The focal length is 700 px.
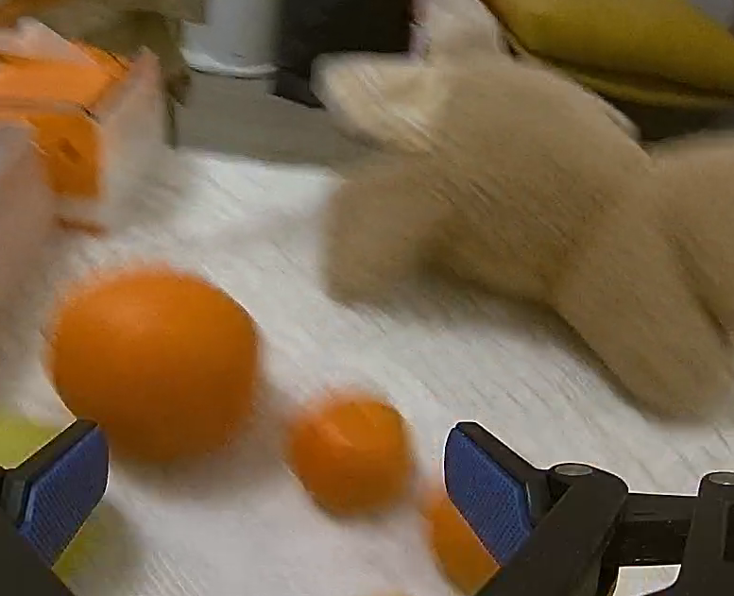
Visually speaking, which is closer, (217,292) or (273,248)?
(217,292)

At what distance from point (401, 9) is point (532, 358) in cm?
127.2

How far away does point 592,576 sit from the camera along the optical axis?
0.246 feet

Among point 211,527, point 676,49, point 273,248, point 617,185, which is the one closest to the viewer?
point 211,527

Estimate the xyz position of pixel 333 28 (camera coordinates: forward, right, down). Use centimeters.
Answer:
(143.1, -6.1, -57.4)

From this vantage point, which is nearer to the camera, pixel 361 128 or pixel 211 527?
pixel 211 527

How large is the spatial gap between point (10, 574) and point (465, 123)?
0.868 ft

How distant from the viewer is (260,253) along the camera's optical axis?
1.111 feet

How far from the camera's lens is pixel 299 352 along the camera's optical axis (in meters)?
0.298

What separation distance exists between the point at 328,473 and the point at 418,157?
0.452 feet

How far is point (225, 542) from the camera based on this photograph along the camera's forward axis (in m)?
0.229

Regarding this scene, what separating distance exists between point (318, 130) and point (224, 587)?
133.6 centimetres

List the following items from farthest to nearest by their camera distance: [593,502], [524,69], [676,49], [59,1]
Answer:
[676,49] > [59,1] > [524,69] > [593,502]

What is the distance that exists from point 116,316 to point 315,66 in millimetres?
1376

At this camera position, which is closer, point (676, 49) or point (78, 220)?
point (78, 220)

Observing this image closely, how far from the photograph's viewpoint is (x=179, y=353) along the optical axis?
0.725 ft

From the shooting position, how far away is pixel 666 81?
4.219ft

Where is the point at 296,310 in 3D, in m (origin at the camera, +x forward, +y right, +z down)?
(0.315, -0.032, 0.006)

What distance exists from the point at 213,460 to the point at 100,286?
0.252 feet

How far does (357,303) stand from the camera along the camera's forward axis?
0.323m

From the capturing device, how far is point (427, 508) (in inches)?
9.04

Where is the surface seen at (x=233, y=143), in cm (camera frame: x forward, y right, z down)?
(140.3, -27.0, -31.8)

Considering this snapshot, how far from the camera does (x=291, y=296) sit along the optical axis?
32.2 cm
